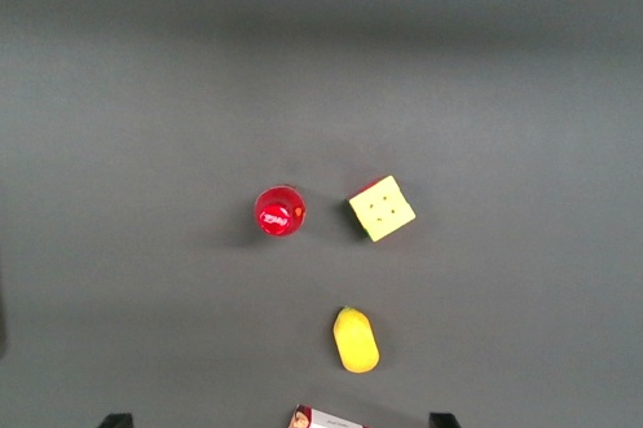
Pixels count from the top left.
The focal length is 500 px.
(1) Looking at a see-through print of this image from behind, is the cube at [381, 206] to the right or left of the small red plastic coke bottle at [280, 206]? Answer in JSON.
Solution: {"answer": "left"}
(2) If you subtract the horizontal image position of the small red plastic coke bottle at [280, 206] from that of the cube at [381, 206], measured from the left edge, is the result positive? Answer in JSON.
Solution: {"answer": "yes"}
